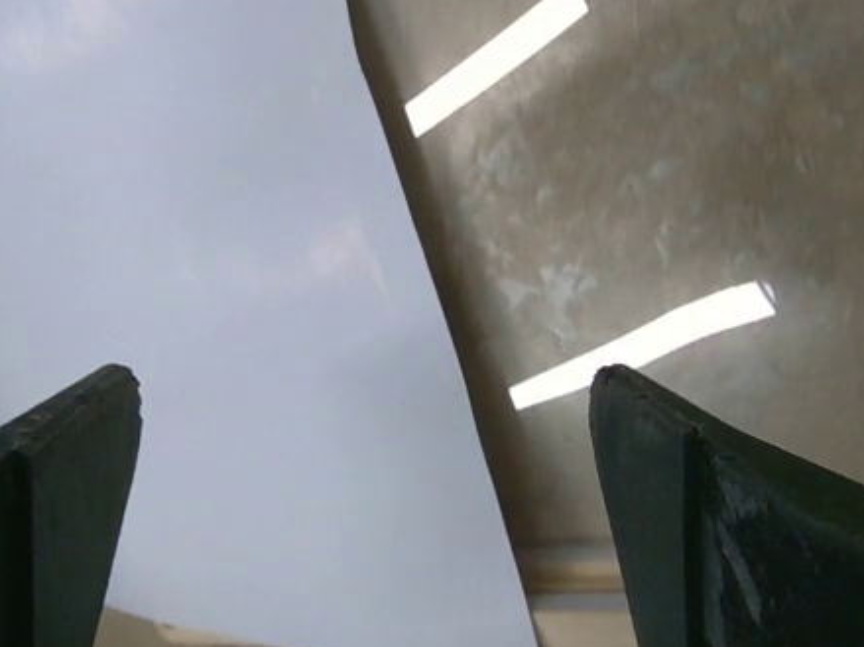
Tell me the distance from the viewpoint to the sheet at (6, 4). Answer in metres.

approx. 0.239 meters

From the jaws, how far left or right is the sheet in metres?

left by 0.102 meters

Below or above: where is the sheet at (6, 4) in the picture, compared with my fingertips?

above

